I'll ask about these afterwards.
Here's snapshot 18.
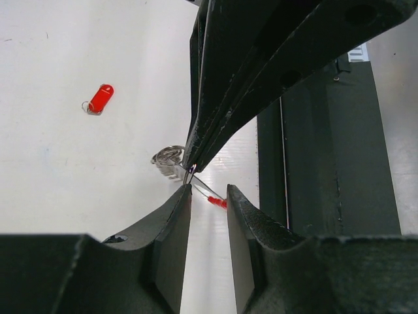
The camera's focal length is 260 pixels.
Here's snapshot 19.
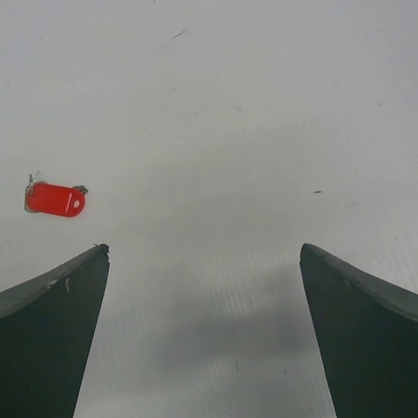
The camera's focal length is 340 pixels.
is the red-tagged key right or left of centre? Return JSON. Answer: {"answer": "left"}
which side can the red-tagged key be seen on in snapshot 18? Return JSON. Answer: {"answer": "left"}
